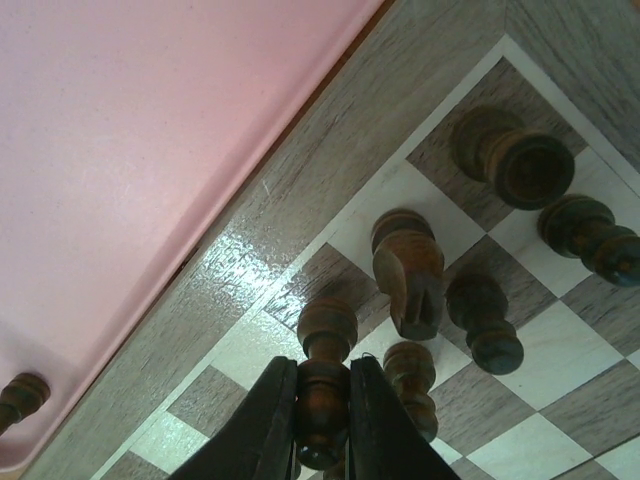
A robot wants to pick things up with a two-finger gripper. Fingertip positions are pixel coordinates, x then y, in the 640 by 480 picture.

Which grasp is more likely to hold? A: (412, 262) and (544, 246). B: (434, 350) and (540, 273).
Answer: B

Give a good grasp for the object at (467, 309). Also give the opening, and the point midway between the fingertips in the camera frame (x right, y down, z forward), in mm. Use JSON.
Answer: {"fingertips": [[434, 348], [535, 271]], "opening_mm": 34, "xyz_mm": [44, 20, 105]}

